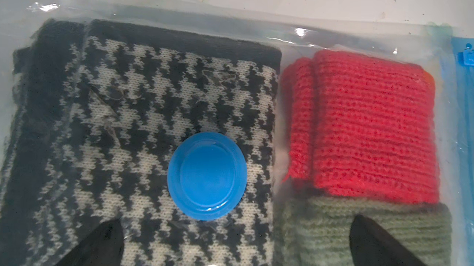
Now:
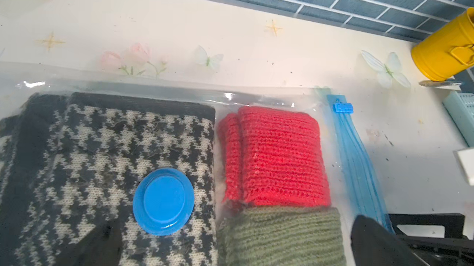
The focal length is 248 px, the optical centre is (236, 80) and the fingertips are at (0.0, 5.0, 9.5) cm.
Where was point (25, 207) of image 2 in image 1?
[42, 164]
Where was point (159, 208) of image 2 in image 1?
[201, 183]
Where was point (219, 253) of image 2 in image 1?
[276, 245]
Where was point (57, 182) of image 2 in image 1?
[75, 140]
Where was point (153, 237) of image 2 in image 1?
[192, 219]
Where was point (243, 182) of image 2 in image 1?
[316, 159]
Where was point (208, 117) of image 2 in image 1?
[270, 63]
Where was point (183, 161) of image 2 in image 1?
[233, 124]
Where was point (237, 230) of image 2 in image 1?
[303, 225]
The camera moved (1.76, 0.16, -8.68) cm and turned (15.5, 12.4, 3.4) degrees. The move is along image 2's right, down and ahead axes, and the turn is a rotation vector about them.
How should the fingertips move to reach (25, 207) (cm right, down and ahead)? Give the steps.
Same point in image 1: (42, 164)
Lens distortion: small
Corrected for the turn = (42, 164) rotated by (-15.5, -12.4, -3.4) degrees = (-105, 306)
Disparity in x = -105 - 25 = -130 px
Pixels from centre = -105 - 236 = -341 px
Depth = (focal length * move right - pixels from centre * move ahead) / disparity = (248 * 1.76 - (-341) * (-8.68)) / (-130) = (436.48 - 2959.88) / (-130) = -2523.4 / (-130) = 19.4 cm
Right of the camera ≈ -16.5 cm
Down from the camera ≈ 9.3 cm
Offset = (right, down, depth) - fingertips = (-16.5, 9.3, 19.4) - (0.0, 5.0, 9.5) = (-16.5, 4.3, 9.9) cm
Between the fingers? no
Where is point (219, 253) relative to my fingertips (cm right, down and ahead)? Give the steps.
Same point in image 1: (276, 245)
Lens distortion: small
Corrected for the turn = (276, 245) rotated by (-15.5, -12.4, -3.4) degrees = (239, 360)
Disparity in y = 360 - 253 = 107 px
Pixels from centre = 360 - 80 = 280 px
Depth = (focal length * move down - pixels from centre * move ahead) / disparity = (248 * 0.16 - 280 * (-8.68)) / 107 = (39.68 - (-2430.4)) / 107 = 2470.08 / 107 = 23.1 cm
Right of the camera ≈ -1.5 cm
Down from the camera ≈ 15.0 cm
Offset = (right, down, depth) - fingertips = (-1.5, 15.0, 23.1) - (0.0, 5.0, 9.5) = (-1.5, 10.0, 13.6) cm
Between the fingers? no
